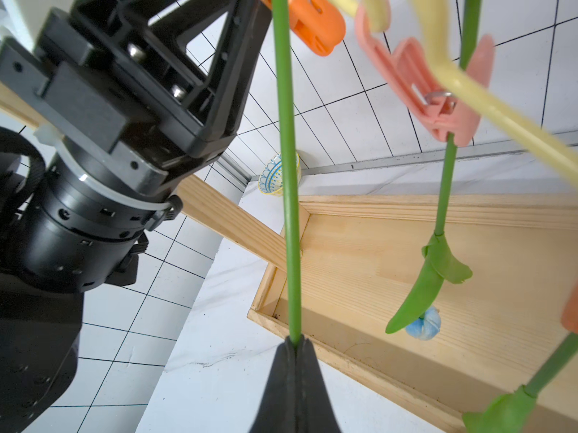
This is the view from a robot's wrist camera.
Question: how about pixel x=526, y=35, is it farther than 110 millimeters from the camera
Reply YES or NO.
Answer: YES.

Question: Pixel x=526, y=35 is how far from pixel x=388, y=181 in millimetres?
Answer: Approx. 233 millimeters.

Question: Need depth of pixel x=336, y=384 from the camera. (Unit: millimetres)
Answer: Approx. 336 millimeters.

Question: Pixel x=406, y=138: more than 820 millimeters from the lens or not? Reply YES or NO.
Answer: NO.

Question: I want to know how far pixel x=284, y=383 is from the camera. (Unit: millimetres)
Answer: Approx. 71 millimeters.

